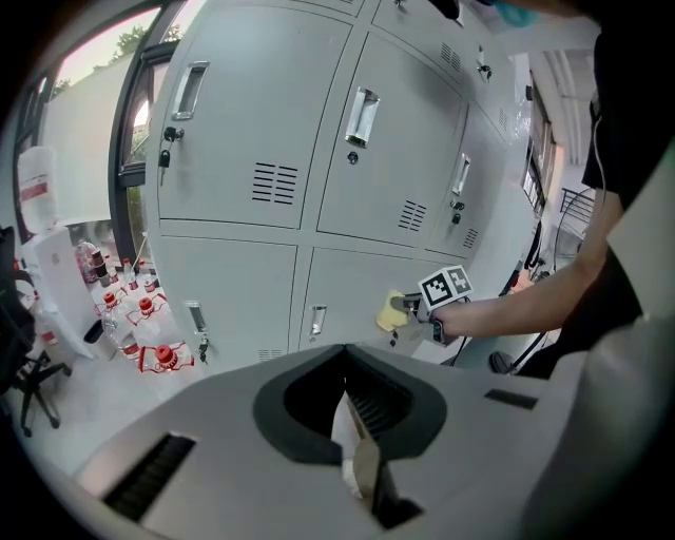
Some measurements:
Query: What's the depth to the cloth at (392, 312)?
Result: 16.6 inches
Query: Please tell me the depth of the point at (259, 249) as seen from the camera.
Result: 10.6 inches
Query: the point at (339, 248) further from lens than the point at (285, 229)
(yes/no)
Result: yes
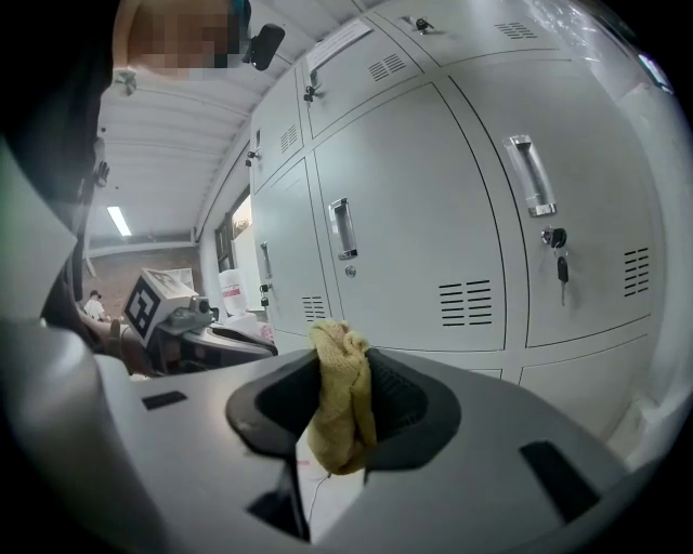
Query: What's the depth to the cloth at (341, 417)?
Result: 3.4 inches
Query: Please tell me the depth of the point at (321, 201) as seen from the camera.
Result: 12.2 inches
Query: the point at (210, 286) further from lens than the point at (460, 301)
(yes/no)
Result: yes
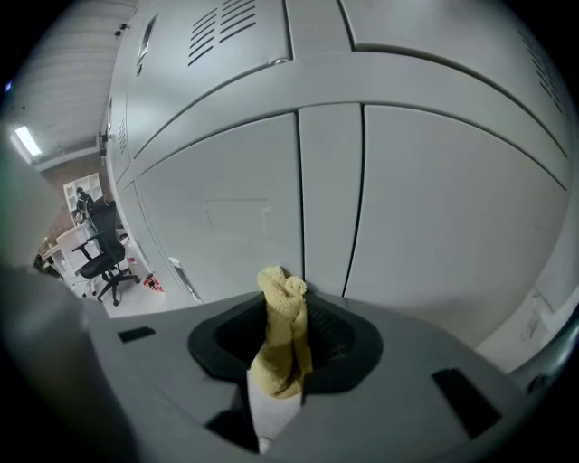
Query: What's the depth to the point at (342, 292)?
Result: 3.7 inches
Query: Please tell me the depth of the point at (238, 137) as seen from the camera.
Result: 2.8 inches
